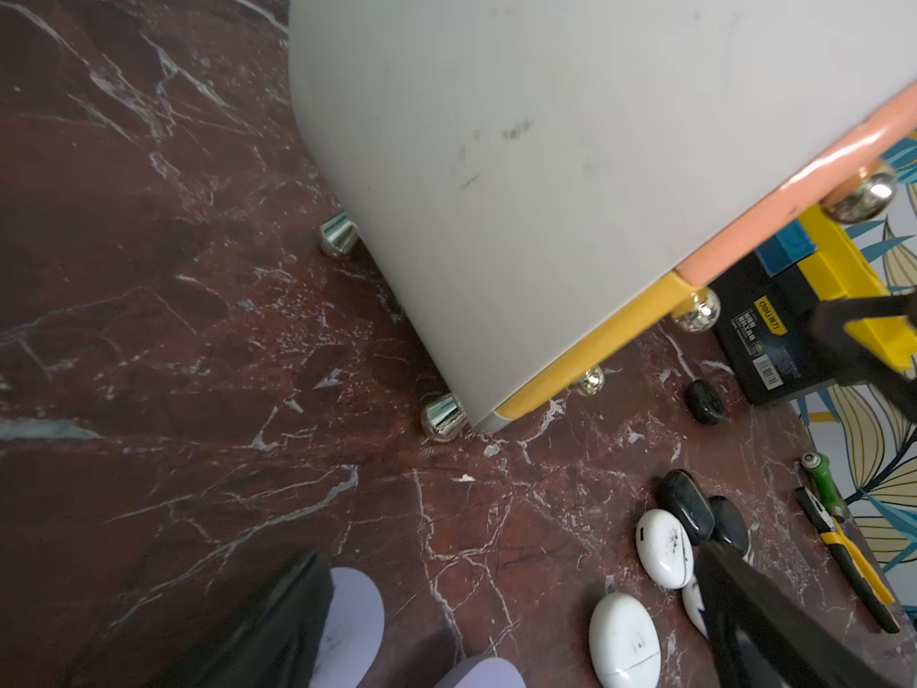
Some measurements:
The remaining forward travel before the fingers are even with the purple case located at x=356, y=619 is 1.0 in.
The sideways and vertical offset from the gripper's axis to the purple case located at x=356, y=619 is 2.4 in left and 2.7 in down.
